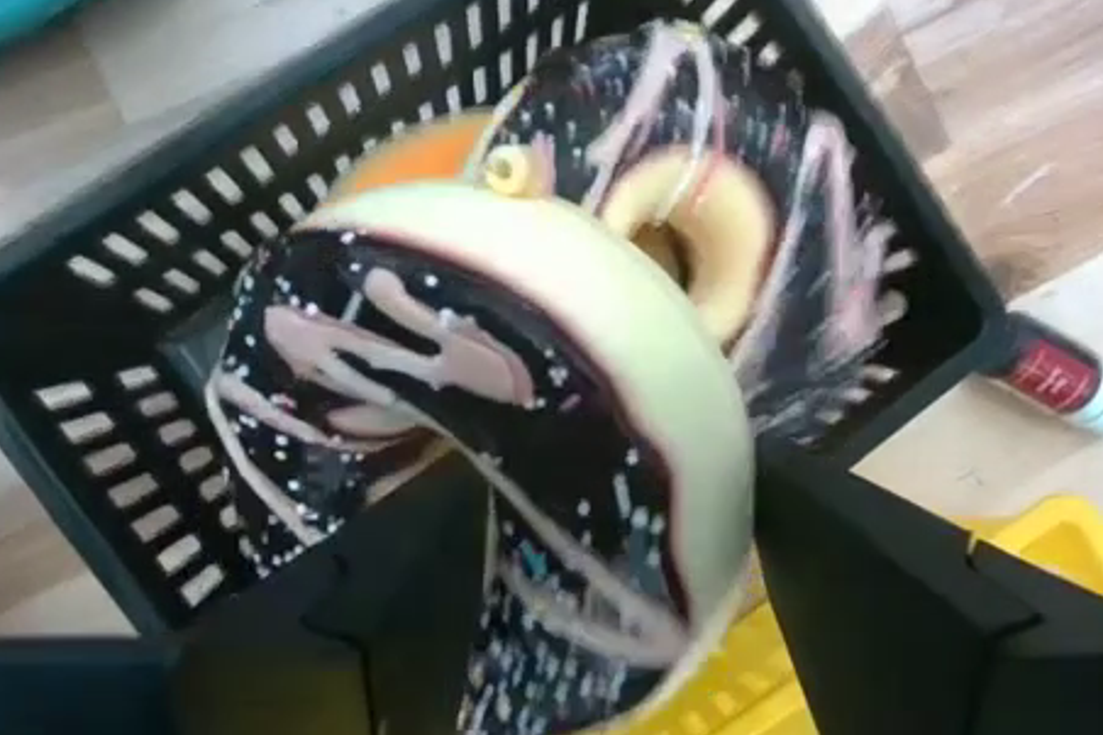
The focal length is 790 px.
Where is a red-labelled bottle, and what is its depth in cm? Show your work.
Location: (1052, 374)
Edge pixels: (1055, 417), (1091, 350)
Apparent size = √((1091 - 1055)² + (417 - 350)²) = 76 px
True size ≈ 1.9 cm
Depth = focal length · true size / apparent size = 790 · 1.9 / 76 = 19.8 cm
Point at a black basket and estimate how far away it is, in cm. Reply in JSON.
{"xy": [91, 330], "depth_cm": 15.3}
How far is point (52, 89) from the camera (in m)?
0.18
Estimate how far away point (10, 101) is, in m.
0.18
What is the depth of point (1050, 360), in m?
0.19
